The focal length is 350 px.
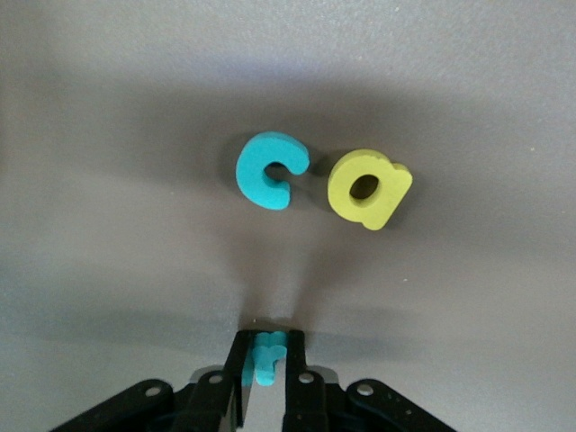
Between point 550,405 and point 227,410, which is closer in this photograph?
point 227,410

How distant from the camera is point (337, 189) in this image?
117 mm

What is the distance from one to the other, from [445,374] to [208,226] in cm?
12.9

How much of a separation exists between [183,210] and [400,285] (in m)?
0.090

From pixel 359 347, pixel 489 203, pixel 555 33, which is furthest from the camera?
pixel 359 347

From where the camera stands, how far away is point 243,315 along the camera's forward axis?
150 millimetres

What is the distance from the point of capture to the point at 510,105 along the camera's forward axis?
0.110 meters

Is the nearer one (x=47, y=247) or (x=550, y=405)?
(x=47, y=247)

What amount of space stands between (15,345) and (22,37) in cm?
13.5

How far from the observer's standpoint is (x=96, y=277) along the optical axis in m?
0.143

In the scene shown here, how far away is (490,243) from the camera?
132 mm

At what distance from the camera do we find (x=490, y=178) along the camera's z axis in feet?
0.396

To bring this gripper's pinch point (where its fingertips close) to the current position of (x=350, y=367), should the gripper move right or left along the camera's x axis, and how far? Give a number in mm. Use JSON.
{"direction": "right", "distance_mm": 38}

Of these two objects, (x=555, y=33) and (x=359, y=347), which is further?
(x=359, y=347)

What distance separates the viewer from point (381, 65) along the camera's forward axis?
0.348 ft

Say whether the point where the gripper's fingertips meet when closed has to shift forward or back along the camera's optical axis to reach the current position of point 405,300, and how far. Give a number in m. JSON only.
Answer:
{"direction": "back", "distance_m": 0.020}

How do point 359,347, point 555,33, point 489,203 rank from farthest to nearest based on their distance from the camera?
point 359,347, point 489,203, point 555,33

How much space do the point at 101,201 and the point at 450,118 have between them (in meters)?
0.125

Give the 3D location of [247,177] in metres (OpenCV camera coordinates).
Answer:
(-0.014, -0.014, 0.115)

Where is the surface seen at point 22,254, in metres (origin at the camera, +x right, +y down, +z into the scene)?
(-0.108, 0.014, 0.139)

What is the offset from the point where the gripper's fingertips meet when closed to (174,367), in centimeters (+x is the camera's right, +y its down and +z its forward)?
(-4.5, 0.8, 0.1)

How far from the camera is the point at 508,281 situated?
0.139 metres

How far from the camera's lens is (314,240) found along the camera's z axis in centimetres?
13.3

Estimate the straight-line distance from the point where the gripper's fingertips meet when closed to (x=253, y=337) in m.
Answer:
0.015

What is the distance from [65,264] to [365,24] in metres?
0.142

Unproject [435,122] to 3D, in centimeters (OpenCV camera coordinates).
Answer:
(4.7, -3.2, 11.3)
